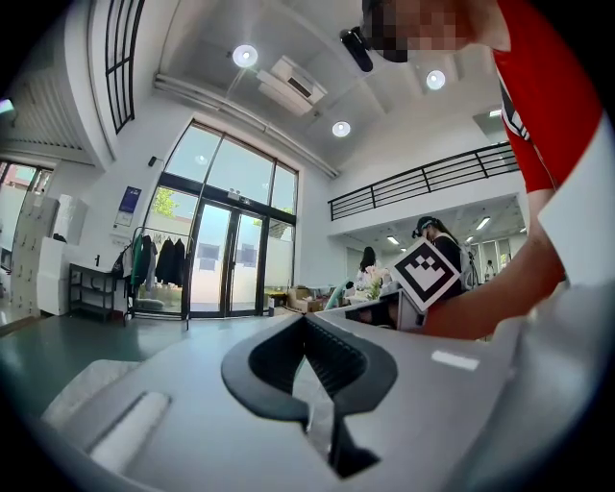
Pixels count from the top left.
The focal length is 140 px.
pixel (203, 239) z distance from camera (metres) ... 2.55
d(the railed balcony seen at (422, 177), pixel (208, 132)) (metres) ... 5.55
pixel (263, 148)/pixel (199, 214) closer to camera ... pixel (199, 214)
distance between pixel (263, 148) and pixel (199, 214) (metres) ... 2.63
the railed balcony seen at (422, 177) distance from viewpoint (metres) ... 2.95
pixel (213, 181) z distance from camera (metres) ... 2.79
